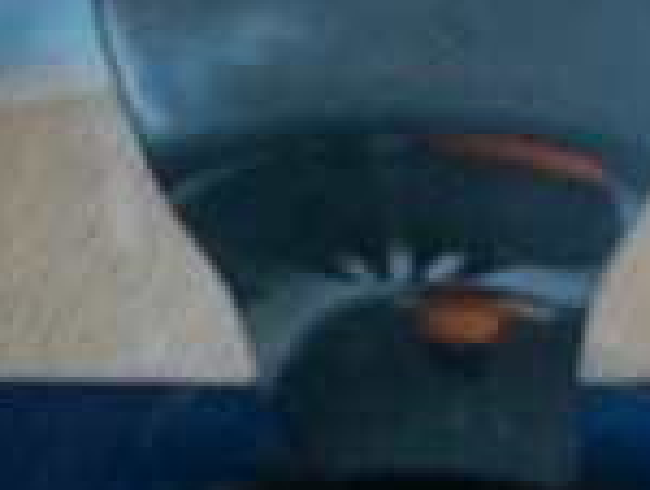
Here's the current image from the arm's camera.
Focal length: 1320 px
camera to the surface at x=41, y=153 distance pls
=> 332 mm
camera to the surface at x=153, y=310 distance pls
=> 329 mm
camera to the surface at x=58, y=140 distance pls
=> 334 mm
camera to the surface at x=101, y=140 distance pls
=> 336 mm
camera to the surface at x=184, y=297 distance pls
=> 332 mm
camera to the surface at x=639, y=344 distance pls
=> 354 mm
